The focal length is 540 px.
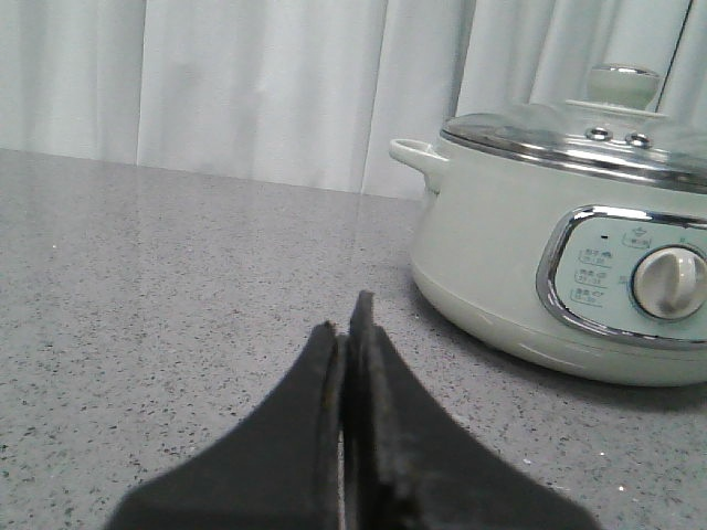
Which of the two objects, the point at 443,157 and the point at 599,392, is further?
the point at 443,157

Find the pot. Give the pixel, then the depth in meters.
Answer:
(497,253), 0.329 meters

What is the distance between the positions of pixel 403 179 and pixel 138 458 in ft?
1.992

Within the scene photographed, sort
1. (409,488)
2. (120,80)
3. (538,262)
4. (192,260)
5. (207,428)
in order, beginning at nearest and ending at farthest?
(409,488)
(207,428)
(538,262)
(192,260)
(120,80)

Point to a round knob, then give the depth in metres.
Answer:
(621, 85), 0.371 metres

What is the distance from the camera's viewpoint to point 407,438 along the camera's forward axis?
0.073 m

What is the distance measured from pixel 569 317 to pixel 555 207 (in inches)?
2.47

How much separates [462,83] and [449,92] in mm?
22

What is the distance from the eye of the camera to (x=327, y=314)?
0.386 meters

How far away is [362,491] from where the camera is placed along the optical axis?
0.081 meters

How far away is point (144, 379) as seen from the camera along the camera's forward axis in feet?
0.933

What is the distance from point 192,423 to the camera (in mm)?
255

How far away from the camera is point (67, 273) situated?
39.8 centimetres

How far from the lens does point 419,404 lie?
8.5 centimetres

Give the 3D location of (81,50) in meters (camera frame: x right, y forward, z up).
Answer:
(-0.351, 0.702, 0.245)

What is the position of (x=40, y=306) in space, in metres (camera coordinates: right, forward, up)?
(-0.198, 0.344, -0.041)

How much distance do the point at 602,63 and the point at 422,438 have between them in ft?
2.673

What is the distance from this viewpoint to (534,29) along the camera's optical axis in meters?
0.741

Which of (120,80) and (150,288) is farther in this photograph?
(120,80)
